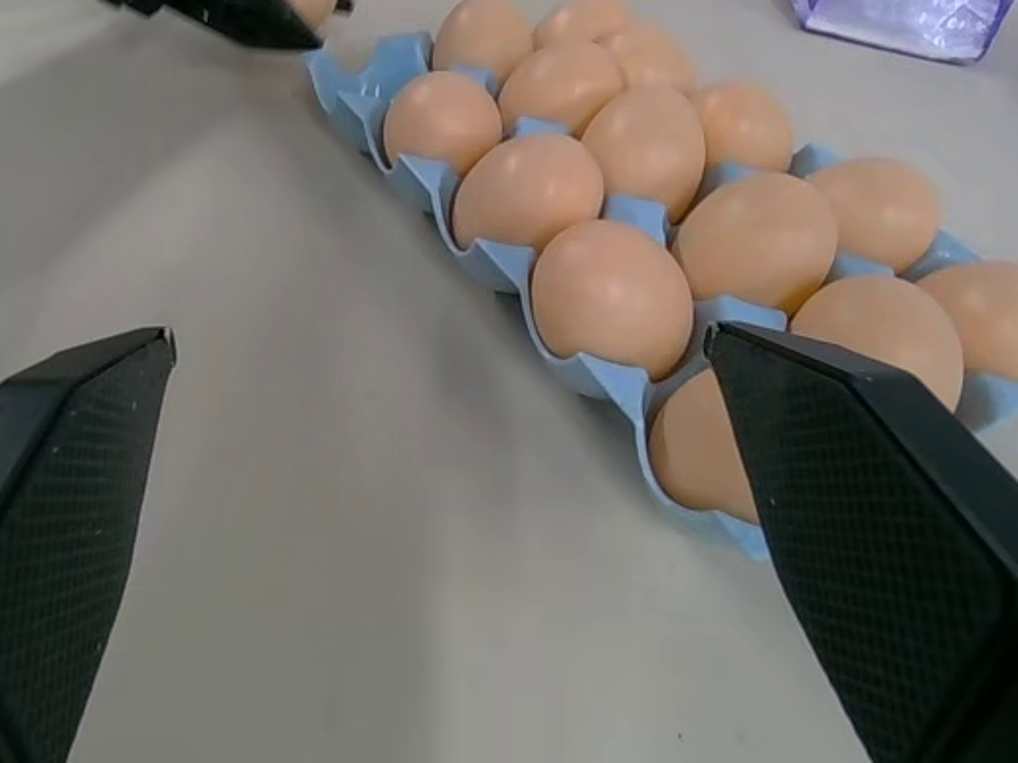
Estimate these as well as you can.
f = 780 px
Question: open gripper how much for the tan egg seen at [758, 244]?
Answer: I'd put it at 4.4 centimeters.

